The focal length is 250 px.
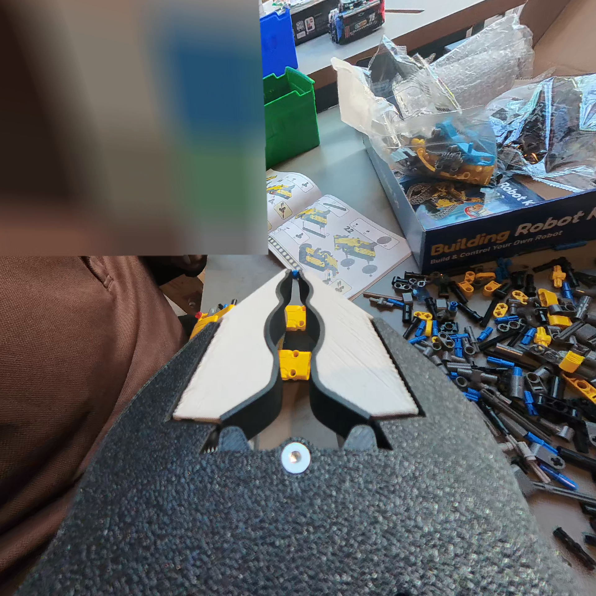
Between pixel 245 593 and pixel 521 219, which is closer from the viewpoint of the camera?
pixel 245 593

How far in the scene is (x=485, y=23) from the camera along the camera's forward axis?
1.882 ft

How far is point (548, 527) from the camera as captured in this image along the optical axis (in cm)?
13.9

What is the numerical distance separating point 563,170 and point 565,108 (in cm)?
8.1

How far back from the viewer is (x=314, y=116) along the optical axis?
46.8 cm

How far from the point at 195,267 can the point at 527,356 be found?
1.342ft

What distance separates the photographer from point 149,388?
70 mm

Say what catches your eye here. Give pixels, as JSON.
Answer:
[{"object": "blue pin", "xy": [295, 274]}]

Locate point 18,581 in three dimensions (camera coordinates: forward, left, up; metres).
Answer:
(0.203, 0.227, -0.230)

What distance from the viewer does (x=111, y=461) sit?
54 mm

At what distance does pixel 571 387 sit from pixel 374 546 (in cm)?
21.6

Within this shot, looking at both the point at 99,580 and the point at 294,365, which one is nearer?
the point at 99,580

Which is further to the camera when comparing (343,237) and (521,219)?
(343,237)

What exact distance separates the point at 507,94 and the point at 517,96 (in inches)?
0.69

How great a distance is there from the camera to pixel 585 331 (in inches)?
7.17

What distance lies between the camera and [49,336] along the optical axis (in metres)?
0.217

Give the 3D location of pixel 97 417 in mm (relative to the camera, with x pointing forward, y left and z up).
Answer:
(240, 193, -115)

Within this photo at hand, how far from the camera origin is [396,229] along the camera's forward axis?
0.309 meters
